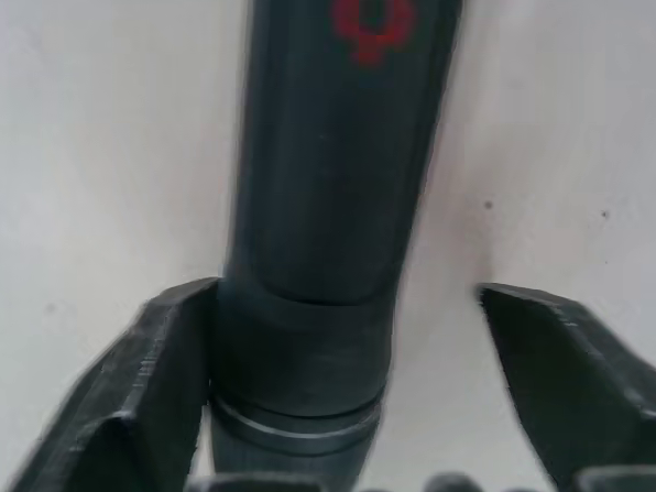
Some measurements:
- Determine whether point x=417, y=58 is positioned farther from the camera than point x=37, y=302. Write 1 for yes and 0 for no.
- 0
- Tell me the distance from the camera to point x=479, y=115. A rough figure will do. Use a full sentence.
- The distance between the lens and point x=479, y=115 is 9 centimeters.
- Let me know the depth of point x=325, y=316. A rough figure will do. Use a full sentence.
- The picture puts point x=325, y=316 at a depth of 8 centimeters.
